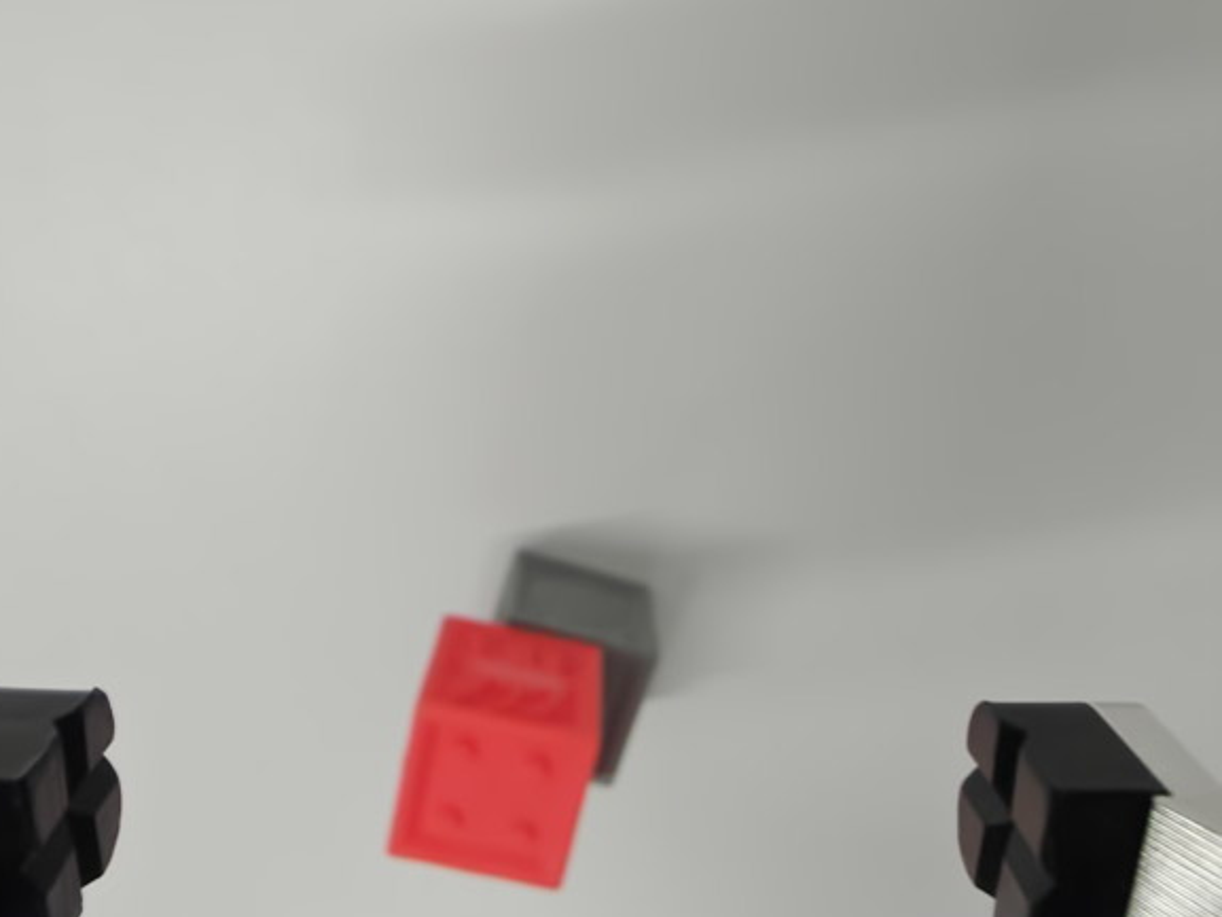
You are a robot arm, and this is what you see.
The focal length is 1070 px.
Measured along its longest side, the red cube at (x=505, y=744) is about 73 millimetres.
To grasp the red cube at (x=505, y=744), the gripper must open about 52 millimetres.
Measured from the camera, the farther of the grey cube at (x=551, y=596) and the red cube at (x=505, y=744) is the grey cube.
